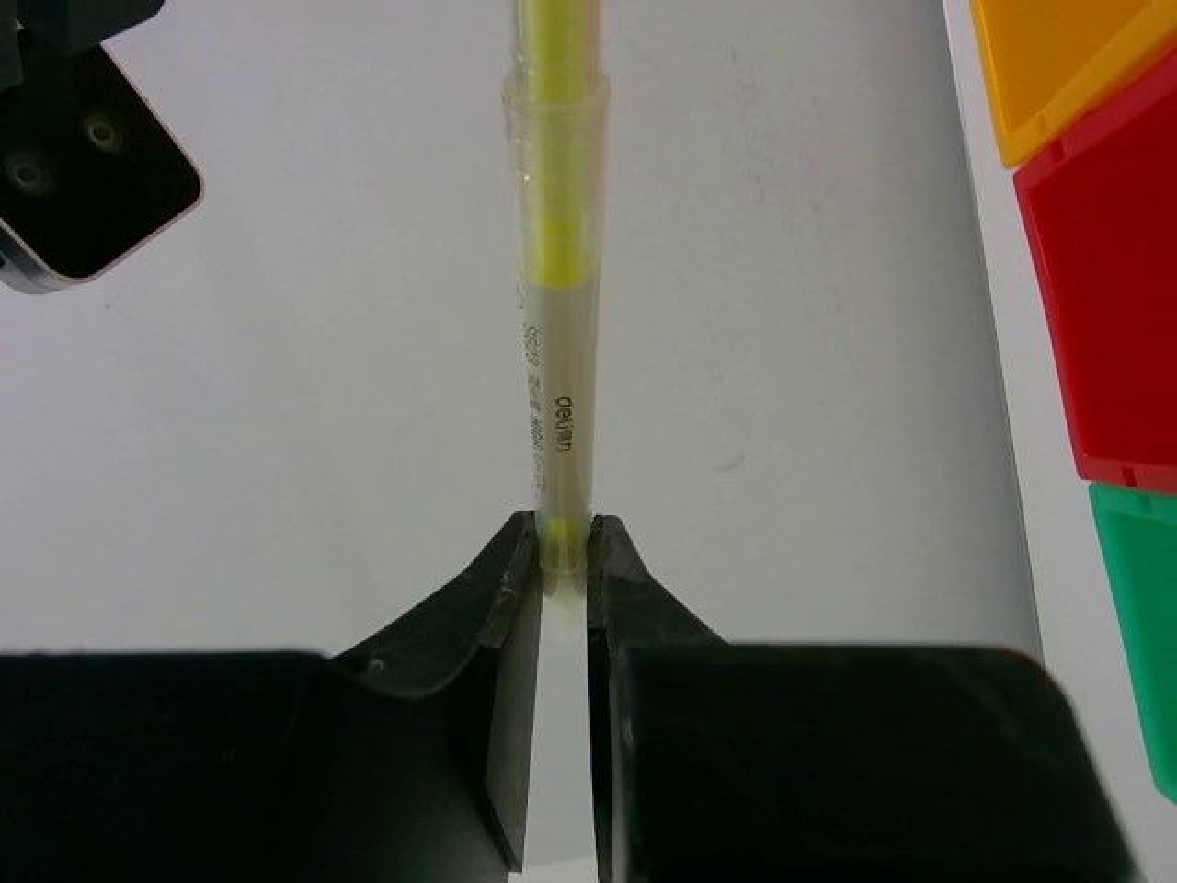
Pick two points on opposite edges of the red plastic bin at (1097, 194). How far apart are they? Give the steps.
Physical span ≈ 12.2 cm
Opposite edges: (1096, 109), (1096, 479)
Span in the image = 479 - 109 = 370 px
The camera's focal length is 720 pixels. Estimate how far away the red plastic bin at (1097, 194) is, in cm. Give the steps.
Depth = focal length · physical span / span in the image = 720 · 12.2 / 370 = 23.7 cm
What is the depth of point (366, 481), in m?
0.614
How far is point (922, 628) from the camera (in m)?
0.640
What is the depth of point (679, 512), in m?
0.638
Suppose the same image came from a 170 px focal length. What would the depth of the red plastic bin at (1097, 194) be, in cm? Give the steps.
Depth = focal length · physical span / span in the image = 170 · 12.2 / 370 = 5.6 cm
